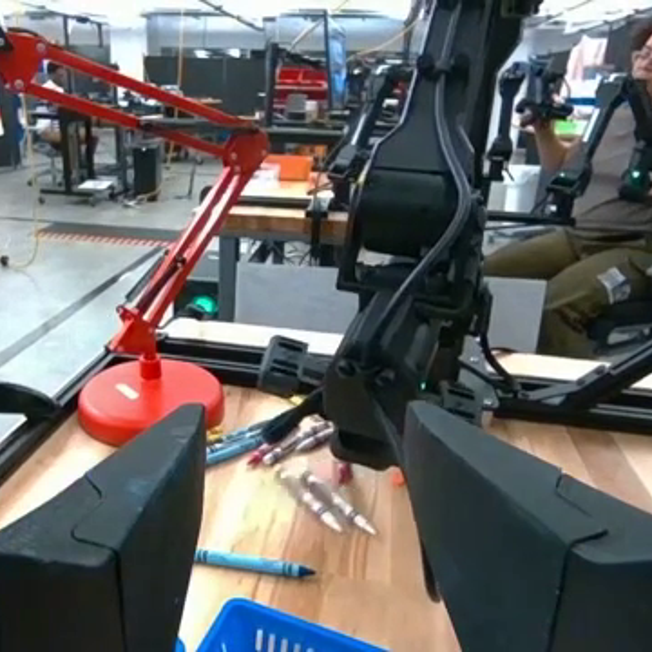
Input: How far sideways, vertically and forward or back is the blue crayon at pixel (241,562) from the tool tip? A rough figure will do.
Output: left by 2 cm, down by 24 cm, forward by 24 cm
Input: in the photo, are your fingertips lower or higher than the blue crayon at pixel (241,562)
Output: higher
